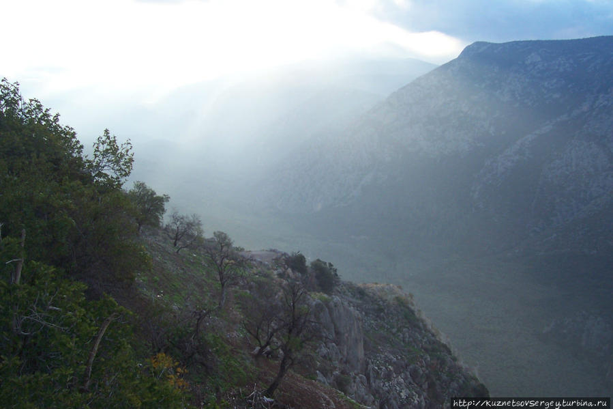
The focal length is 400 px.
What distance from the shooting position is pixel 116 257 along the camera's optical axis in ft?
38.3

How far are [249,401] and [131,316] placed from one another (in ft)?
14.1

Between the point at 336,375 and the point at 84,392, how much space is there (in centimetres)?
1602

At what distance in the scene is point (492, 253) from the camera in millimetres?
74250

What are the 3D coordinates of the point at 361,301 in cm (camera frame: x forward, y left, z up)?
(3678, -513, -900)

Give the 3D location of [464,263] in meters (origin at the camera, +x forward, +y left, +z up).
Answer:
(72.62, -29.02, -10.76)

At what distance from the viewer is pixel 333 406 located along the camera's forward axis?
14.8 meters

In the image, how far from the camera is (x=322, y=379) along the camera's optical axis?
19094 mm

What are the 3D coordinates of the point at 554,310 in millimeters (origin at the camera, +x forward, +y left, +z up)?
(56031, -35132, -14960)

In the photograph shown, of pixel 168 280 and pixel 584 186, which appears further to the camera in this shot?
pixel 584 186

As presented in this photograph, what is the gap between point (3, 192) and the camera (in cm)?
1111

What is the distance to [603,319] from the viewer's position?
52469 mm

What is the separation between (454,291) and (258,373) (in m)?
54.5

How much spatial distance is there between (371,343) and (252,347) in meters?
14.7

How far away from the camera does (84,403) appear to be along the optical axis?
6547mm

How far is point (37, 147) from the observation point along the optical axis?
14.4 meters

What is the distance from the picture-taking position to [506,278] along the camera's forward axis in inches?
2566

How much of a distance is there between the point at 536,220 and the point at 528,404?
51.2m

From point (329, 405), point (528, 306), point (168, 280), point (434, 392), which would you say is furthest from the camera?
point (528, 306)

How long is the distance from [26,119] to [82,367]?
12.9 meters

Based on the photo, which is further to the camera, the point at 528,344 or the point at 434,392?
the point at 528,344

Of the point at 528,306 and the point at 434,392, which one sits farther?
the point at 528,306

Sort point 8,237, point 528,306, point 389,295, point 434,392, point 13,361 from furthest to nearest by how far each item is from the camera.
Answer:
point 528,306
point 389,295
point 434,392
point 8,237
point 13,361
